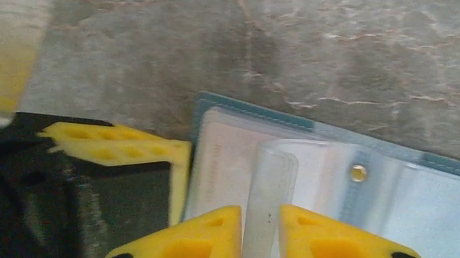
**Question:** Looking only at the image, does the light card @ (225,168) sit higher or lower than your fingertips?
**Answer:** Higher.

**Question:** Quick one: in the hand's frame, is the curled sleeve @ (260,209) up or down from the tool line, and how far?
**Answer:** 32 mm down.

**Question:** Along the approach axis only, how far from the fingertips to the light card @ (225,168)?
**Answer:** 50 mm.

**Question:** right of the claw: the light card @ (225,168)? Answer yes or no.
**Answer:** No.

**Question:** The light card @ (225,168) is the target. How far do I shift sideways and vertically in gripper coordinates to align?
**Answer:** 16 mm left / 21 mm down.

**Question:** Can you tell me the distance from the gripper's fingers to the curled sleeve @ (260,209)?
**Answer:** 48 mm.

